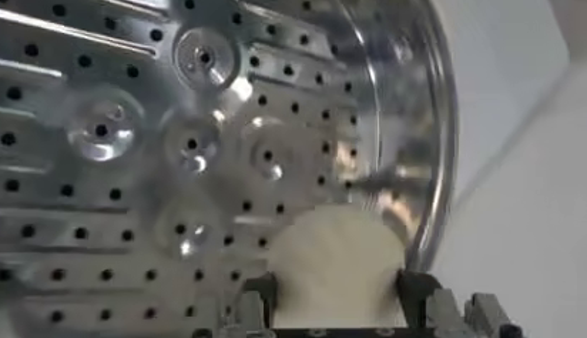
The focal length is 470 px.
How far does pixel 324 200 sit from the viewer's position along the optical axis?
33.5cm

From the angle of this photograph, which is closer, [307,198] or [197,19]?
[197,19]

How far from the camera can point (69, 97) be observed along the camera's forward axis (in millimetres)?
250

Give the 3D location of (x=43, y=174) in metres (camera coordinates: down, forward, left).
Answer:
(0.003, 0.248, 0.129)

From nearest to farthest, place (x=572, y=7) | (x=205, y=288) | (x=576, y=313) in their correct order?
(x=205, y=288) < (x=576, y=313) < (x=572, y=7)

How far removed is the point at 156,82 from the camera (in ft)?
0.89

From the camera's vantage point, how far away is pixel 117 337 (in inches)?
10.75

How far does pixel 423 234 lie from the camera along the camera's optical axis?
0.29 m

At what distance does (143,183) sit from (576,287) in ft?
1.36

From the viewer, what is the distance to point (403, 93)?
0.32 metres

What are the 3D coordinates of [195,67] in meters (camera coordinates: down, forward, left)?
(-0.060, 0.281, 0.057)

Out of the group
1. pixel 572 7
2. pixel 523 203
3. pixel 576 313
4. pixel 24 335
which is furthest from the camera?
pixel 572 7

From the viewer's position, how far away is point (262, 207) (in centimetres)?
30.9

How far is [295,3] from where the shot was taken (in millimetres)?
314

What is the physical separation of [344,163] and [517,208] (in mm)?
329

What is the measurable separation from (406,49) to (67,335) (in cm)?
26.3

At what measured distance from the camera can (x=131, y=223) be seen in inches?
10.69

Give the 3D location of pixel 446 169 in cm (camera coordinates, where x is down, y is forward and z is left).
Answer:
(0.0, 29.7, -9.9)

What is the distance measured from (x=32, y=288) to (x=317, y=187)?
0.18 m

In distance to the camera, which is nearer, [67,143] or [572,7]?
[67,143]

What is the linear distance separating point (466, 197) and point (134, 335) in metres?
0.48

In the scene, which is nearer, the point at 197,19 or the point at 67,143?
the point at 67,143
